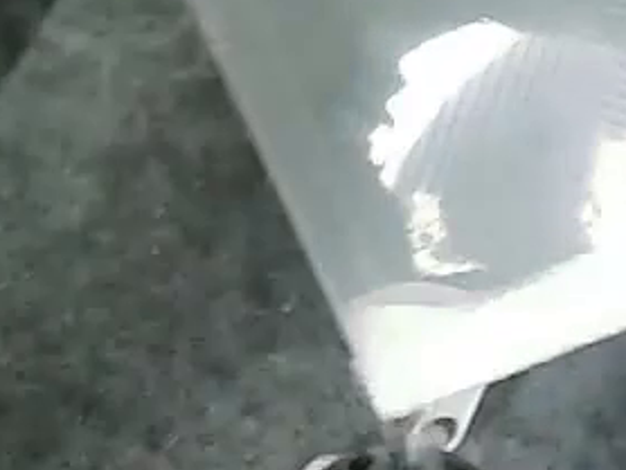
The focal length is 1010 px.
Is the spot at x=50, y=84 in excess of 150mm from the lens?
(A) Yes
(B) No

(A) Yes

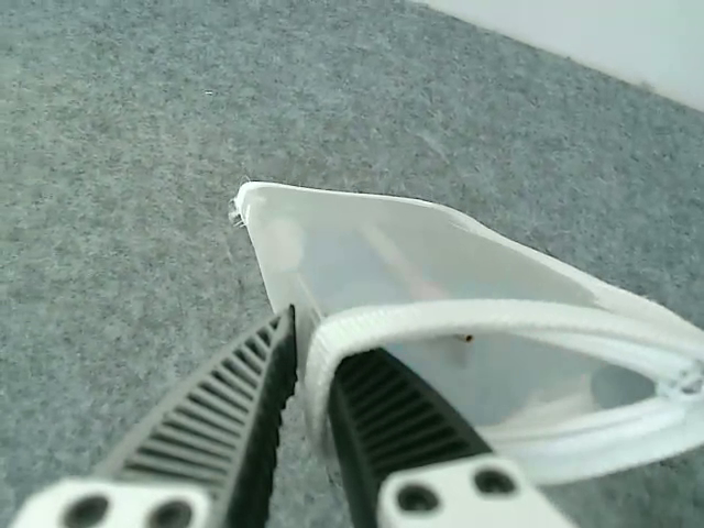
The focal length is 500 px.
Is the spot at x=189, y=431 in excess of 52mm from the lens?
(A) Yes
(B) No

(A) Yes

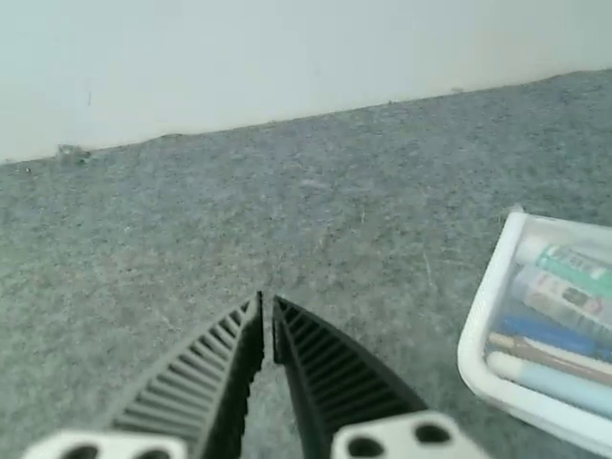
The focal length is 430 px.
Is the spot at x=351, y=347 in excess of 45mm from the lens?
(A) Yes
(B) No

(A) Yes

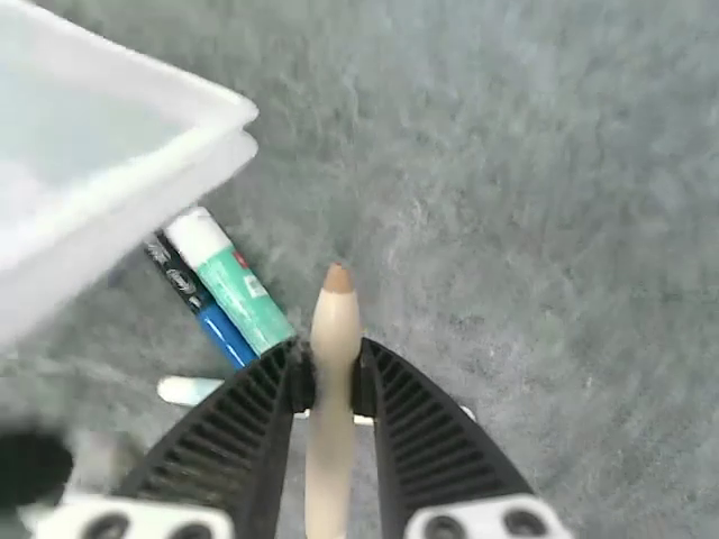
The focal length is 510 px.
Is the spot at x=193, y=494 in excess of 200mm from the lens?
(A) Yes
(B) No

(B) No

